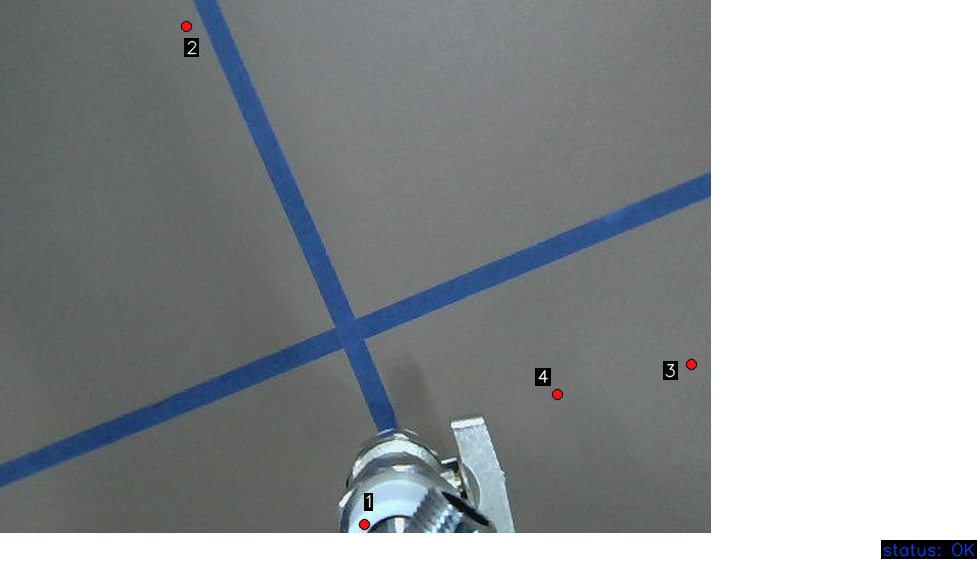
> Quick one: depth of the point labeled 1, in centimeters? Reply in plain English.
It's 18.8 centimeters away.
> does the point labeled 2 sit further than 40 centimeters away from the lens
no
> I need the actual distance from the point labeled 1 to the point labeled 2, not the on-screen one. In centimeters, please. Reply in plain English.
Around 23.1 centimeters.
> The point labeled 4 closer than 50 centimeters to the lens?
yes
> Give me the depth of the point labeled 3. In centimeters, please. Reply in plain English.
27.0 centimeters.
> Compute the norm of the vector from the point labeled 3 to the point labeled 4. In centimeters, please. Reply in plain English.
I get 5.8 centimeters.
